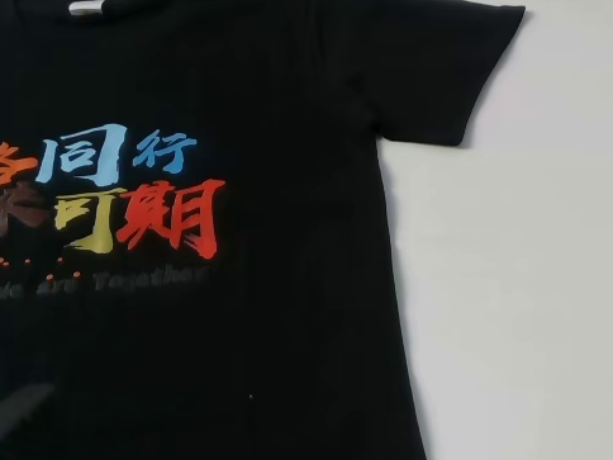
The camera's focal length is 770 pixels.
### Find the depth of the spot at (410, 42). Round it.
I'd say 59 cm.

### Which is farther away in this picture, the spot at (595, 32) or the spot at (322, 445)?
That would be the spot at (595, 32).

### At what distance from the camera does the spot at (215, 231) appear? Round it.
Somewhere near 48 cm.

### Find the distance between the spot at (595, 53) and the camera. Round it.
I'd estimate 57 cm.

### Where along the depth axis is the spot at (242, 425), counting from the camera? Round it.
Maybe 40 cm.

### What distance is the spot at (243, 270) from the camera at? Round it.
Somewhere near 46 cm.

